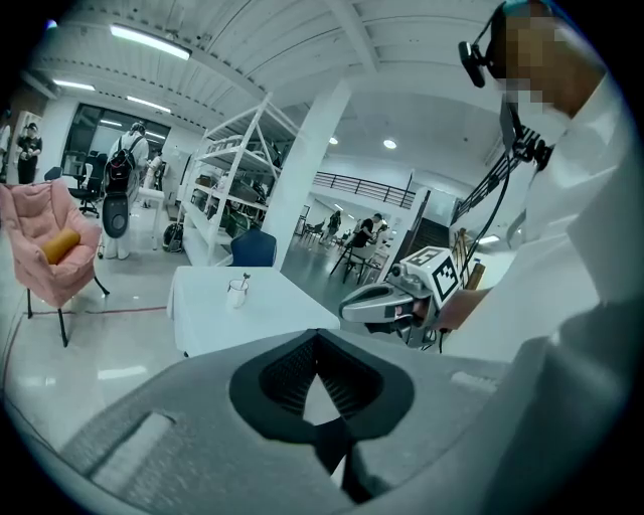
Subtracting the depth of the spot at pixel (x=354, y=303) from that of the spot at pixel (x=431, y=168) gives 500 cm.
From the lens, the spot at pixel (x=305, y=190) is about 144 cm away.
Relative to the camera, the spot at pixel (x=383, y=324) sits at a depth of 22 cm.
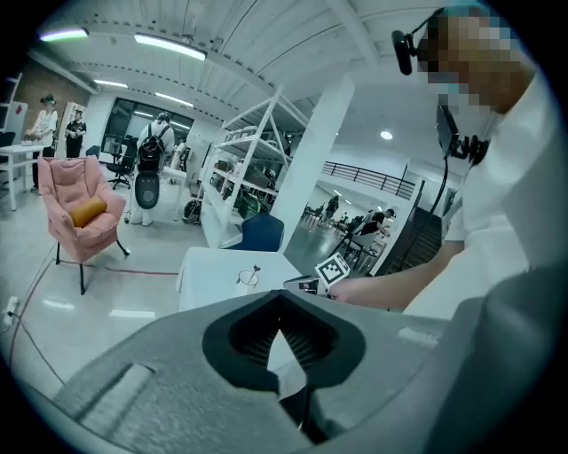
Subtracting the depth of the spot at pixel (x=182, y=254) from that of the spot at pixel (x=199, y=130) gives 256 cm.
From the lens, the spot at pixel (x=325, y=142) is about 122 cm away.
Relative to the camera, the spot at pixel (x=268, y=239) sits at a depth of 120 cm.
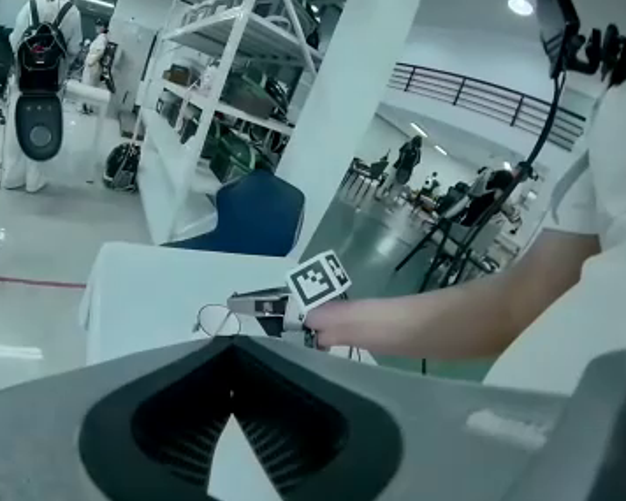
From the lens, the spot at pixel (x=20, y=199) is about 108 cm away.
Relative to the camera, the spot at pixel (x=72, y=188) sits at a depth of 150 cm.
